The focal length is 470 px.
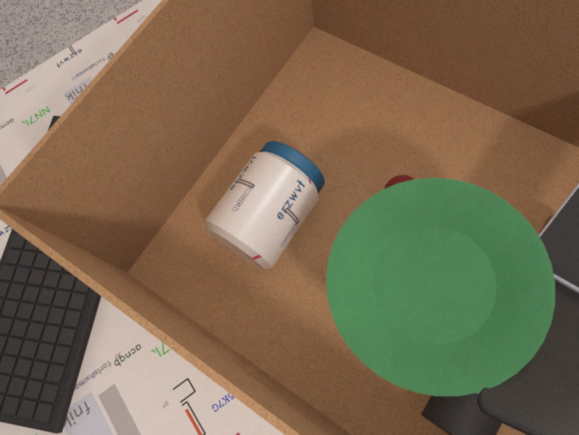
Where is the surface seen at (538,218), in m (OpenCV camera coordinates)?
(0.266, 0.001, 0.499)

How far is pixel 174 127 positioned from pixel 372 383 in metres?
0.32

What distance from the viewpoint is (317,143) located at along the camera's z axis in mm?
558

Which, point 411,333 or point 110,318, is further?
point 110,318

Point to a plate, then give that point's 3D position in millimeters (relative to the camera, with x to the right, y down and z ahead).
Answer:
(441, 287), at (114, 52, 350)

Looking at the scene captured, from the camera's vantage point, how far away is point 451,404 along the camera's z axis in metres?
0.40

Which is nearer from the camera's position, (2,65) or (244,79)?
(244,79)

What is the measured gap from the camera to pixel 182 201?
553 mm

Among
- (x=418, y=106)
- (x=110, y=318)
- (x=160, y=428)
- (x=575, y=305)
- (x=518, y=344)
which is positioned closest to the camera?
(x=518, y=344)

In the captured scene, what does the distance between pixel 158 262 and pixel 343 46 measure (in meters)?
0.35

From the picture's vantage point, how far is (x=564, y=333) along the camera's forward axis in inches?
12.93

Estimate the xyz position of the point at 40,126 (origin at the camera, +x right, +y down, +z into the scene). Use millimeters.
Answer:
(-329, -120, 617)

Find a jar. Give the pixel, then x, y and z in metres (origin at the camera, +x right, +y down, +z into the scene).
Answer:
(266, 204), at (-0.022, -0.012, 0.451)

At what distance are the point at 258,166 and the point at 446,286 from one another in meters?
0.22

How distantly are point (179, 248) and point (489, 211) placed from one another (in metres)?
0.33

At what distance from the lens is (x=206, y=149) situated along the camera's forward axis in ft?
1.78

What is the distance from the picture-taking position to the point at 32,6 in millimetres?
1808

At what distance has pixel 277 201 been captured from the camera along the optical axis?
1.488 ft

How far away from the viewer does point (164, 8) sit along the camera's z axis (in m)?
0.37
